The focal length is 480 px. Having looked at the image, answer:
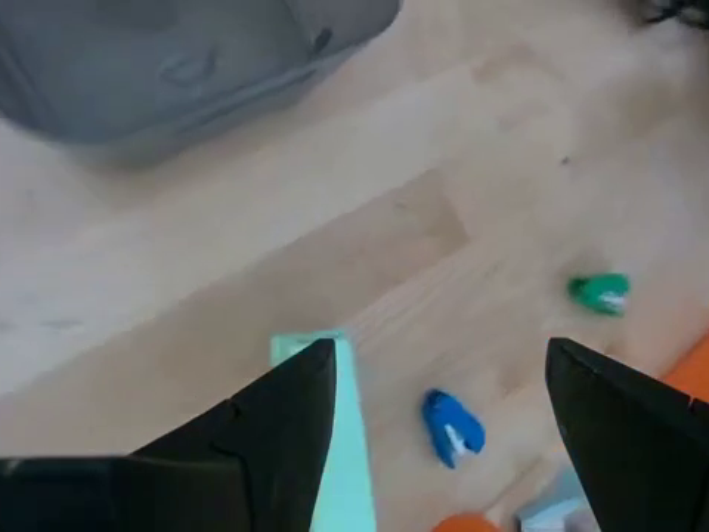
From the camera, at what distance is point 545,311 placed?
0.938 ft

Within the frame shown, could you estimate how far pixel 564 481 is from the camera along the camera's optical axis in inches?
11.25

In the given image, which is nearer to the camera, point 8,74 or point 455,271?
point 8,74

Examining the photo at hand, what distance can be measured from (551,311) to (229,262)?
192mm

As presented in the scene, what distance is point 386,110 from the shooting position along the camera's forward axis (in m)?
0.254

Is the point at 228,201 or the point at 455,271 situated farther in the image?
the point at 455,271

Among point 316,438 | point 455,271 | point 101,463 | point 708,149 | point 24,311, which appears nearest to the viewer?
point 101,463

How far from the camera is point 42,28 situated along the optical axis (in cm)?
20.5

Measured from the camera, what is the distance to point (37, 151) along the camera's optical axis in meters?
0.204

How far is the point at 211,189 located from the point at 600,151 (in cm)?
24.5

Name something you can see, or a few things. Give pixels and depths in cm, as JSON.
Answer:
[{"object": "stapler", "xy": [349, 458], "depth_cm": 19.6}]

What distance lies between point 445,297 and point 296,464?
0.639 ft

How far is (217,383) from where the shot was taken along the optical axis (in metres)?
0.223

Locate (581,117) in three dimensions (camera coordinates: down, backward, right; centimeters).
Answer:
(-9.7, -29.9, 14.7)

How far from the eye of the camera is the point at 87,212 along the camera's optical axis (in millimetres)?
209

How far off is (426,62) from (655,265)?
0.698 ft

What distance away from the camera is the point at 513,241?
0.916 feet

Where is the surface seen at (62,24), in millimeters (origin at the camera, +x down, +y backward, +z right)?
(-100, -208, -120)
